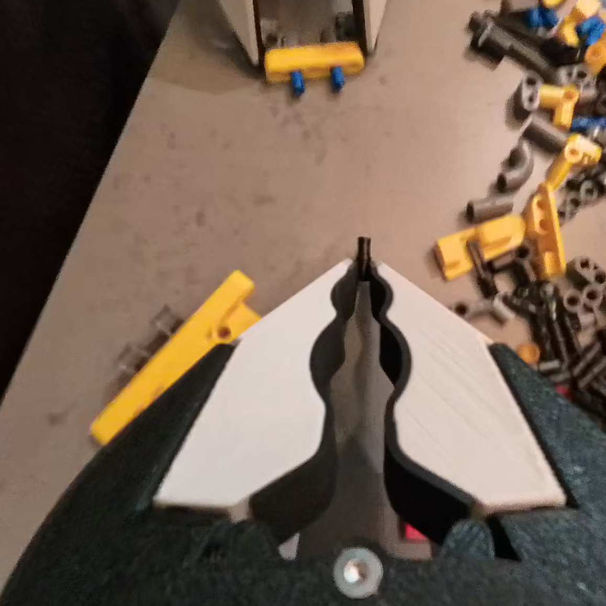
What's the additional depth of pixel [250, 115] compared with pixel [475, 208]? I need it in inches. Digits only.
0.9
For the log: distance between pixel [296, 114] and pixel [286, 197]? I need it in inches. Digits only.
1.4
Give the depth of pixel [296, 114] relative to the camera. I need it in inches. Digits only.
6.9
